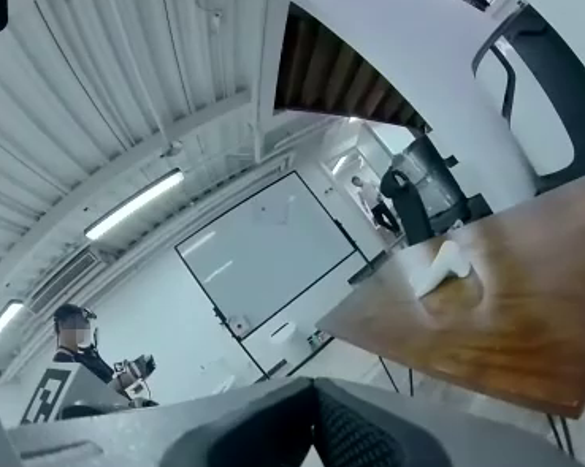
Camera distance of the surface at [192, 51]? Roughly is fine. 171 cm
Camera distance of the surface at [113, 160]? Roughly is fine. 206 cm
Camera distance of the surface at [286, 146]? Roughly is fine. 351 cm
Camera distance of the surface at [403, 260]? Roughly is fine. 97 cm
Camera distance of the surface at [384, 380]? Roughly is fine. 155 cm
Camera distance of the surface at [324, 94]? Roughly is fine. 281 cm
